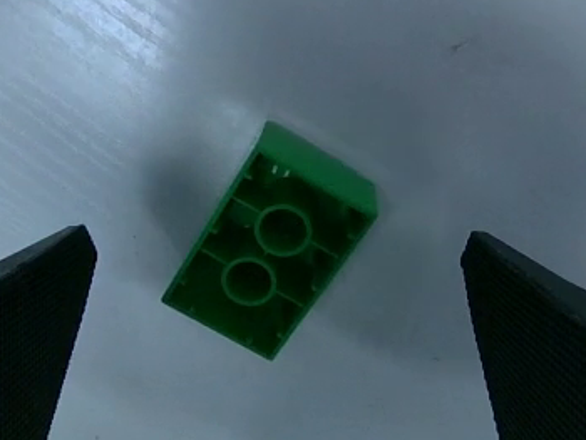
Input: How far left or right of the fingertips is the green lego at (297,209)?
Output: Just about 0.2 inches right.
